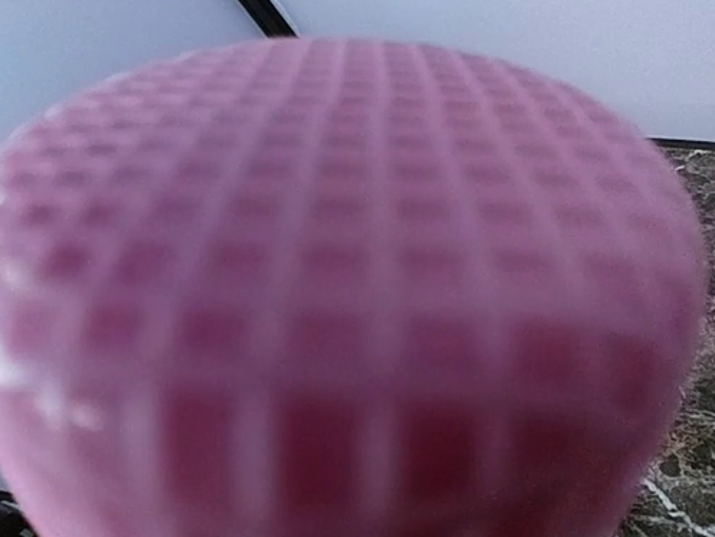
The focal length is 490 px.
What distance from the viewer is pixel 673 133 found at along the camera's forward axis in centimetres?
47.5

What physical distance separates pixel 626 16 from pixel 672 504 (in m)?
0.44

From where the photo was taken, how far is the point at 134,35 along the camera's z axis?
0.59 m

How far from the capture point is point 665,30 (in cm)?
38.7

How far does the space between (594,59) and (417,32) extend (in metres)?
0.24

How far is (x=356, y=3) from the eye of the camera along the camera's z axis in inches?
23.97

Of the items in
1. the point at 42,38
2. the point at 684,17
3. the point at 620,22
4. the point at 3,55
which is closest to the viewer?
the point at 684,17

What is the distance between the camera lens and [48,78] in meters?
0.52

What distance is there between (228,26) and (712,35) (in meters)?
0.65

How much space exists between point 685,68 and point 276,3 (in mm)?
585

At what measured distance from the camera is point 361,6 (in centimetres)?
60.9

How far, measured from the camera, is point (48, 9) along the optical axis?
0.50 meters

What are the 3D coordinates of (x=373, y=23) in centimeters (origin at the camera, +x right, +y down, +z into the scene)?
(2.5, -33.9, 62.7)

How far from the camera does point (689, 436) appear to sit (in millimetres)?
292

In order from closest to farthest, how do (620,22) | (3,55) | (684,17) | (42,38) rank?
(684,17) → (620,22) → (3,55) → (42,38)

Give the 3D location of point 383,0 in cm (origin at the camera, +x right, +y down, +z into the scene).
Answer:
(3.8, -34.9, 57.9)

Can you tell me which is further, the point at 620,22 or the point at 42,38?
the point at 42,38

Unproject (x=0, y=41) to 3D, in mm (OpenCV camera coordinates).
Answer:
(-452, -292, 466)

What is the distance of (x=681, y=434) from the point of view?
11.71 inches

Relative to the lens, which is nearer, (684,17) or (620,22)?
(684,17)

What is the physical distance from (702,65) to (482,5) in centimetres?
25.5

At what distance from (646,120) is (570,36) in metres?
0.13
